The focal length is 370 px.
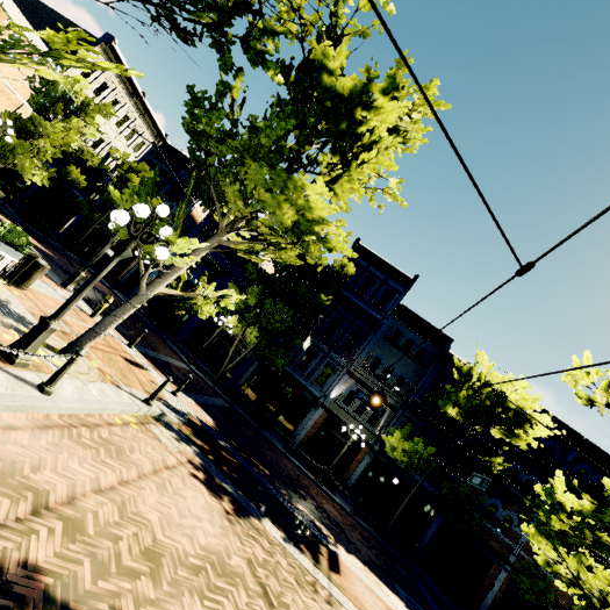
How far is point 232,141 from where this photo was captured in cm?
652

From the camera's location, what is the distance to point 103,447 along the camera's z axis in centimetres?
628

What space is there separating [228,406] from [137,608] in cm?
1653

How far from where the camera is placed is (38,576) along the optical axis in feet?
11.2

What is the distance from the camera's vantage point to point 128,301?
820 centimetres

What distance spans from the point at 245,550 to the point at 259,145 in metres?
7.58

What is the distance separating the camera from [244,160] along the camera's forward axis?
7393 mm

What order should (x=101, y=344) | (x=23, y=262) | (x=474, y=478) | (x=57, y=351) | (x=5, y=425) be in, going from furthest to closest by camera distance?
(x=474, y=478) > (x=101, y=344) > (x=23, y=262) > (x=57, y=351) > (x=5, y=425)

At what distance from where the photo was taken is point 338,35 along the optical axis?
7443mm

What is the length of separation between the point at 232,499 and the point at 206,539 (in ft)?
8.59

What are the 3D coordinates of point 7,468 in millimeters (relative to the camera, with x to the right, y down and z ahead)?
(-3423, 1868, 4202)

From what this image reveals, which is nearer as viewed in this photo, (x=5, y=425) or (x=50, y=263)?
(x=5, y=425)

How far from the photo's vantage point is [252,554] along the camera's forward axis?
716cm

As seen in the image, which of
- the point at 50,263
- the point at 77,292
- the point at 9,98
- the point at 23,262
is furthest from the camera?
the point at 9,98

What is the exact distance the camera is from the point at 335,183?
7.72 meters

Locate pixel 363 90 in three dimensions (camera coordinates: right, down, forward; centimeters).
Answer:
(115, -432, 731)

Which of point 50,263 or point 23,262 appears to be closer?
point 23,262

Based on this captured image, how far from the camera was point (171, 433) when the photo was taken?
942 centimetres

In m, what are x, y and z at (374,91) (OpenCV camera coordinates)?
(1.37, -4.27, 7.27)

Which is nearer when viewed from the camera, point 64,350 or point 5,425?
point 5,425

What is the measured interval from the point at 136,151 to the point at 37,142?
16.5 meters

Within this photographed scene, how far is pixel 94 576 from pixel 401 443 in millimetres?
17488

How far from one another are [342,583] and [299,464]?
35.9 ft
